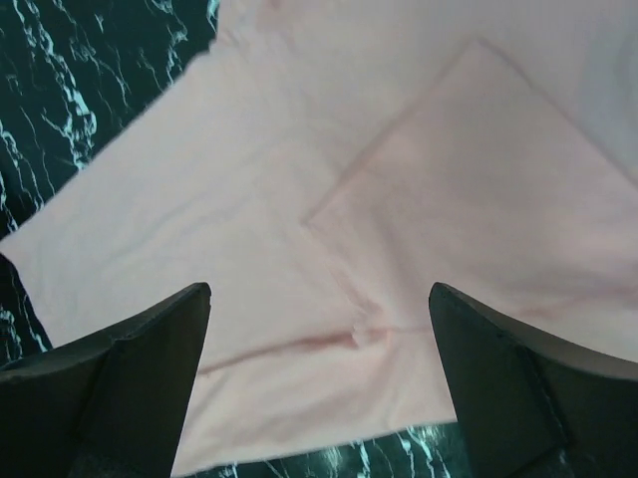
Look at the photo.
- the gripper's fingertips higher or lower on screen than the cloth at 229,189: lower
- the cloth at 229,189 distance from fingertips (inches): 8.2
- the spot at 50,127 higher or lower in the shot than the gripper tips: higher
